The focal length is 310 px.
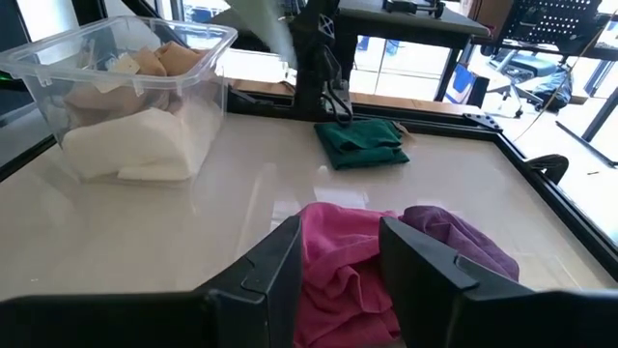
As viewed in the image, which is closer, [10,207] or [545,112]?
[10,207]

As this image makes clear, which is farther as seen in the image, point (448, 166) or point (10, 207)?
point (448, 166)

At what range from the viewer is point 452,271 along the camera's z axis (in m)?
0.066

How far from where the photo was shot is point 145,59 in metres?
0.356

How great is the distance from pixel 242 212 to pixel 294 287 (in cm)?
29.8

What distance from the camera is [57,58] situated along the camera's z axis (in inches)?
13.91

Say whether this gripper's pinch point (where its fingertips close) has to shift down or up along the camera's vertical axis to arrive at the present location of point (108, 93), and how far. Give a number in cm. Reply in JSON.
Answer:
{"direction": "up", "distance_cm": 10.1}

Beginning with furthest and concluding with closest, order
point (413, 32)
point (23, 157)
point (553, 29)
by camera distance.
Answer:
point (553, 29), point (413, 32), point (23, 157)

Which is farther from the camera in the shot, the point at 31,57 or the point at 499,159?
the point at 499,159

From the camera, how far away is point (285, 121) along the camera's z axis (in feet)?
1.881

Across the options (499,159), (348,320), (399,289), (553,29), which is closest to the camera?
(399,289)

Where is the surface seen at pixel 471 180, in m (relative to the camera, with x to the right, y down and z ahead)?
(0.243, 0.010, 0.482)

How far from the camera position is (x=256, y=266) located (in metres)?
0.068

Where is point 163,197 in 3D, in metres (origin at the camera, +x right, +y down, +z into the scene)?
(-0.182, 0.029, 0.376)

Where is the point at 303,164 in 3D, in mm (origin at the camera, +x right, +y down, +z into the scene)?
(-16, -13, 466)

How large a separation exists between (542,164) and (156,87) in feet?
1.839

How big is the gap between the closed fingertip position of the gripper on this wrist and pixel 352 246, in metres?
0.151

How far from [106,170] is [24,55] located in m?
0.139

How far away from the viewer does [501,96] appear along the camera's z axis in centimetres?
321.7

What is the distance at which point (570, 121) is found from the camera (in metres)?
2.908

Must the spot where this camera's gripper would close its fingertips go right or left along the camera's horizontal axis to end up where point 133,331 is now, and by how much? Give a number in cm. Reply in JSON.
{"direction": "left", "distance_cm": 3.1}

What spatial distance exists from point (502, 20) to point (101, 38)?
7.116 feet

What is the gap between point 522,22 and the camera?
73.01 inches

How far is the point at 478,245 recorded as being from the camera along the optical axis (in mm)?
290

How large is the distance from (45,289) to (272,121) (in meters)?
0.391

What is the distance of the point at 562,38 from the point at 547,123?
48.47 inches

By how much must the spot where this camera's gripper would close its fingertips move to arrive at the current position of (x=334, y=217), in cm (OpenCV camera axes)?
(0.9, 2.5, 20.0)
